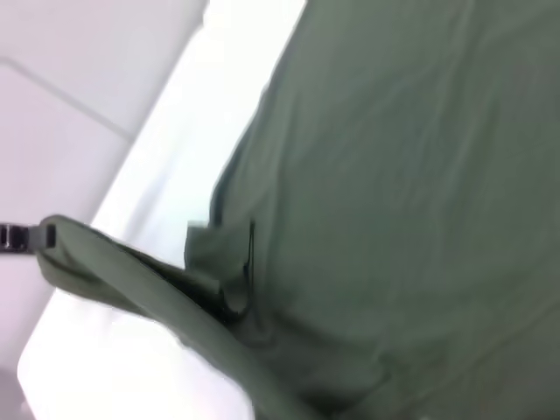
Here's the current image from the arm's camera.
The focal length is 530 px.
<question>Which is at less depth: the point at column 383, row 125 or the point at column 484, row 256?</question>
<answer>The point at column 484, row 256.</answer>
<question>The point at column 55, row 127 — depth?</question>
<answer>About 794 mm.</answer>
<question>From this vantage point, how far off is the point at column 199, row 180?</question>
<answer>About 631 mm.</answer>
